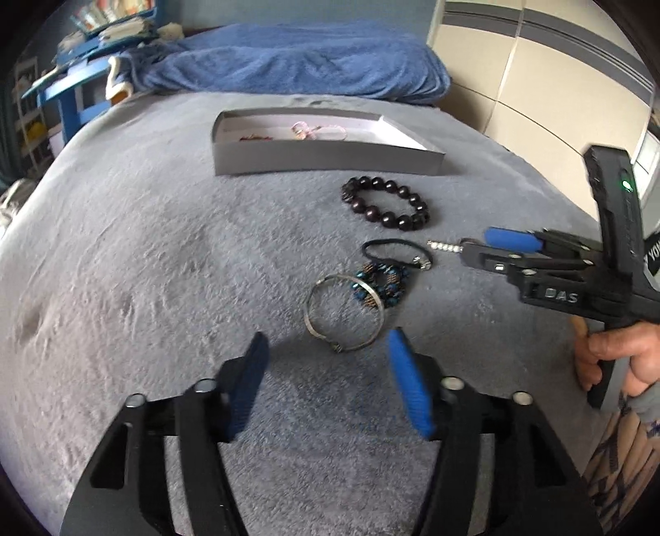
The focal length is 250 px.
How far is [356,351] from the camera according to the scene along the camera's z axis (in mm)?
133

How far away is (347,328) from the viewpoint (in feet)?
0.468

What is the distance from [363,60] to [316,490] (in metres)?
1.149

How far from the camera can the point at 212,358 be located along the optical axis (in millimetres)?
117

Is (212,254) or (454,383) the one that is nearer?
(454,383)

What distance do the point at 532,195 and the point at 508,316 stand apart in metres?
0.420

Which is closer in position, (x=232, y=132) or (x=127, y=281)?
(x=127, y=281)

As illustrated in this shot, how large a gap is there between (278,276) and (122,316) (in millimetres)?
111

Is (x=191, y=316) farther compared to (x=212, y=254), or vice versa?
(x=212, y=254)

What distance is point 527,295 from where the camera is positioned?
118mm

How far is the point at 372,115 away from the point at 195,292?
0.435 metres

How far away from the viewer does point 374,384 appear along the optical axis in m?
0.120

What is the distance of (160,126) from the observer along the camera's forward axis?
363 millimetres

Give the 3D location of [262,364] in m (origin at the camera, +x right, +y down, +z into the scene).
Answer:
(-0.029, 0.039, 0.101)

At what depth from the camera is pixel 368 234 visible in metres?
0.203

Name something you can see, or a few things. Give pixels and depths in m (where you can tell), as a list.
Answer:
- silver bangle (343, 316)
- black cord (396, 250)
- blue duvet (297, 62): 0.686 m
- grey tray (326, 159): 0.256 m
- dark bead bracelet (386, 203)

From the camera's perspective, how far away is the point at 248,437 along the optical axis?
0.093 metres

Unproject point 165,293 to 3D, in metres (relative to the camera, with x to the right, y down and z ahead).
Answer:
(-0.106, 0.013, 0.139)
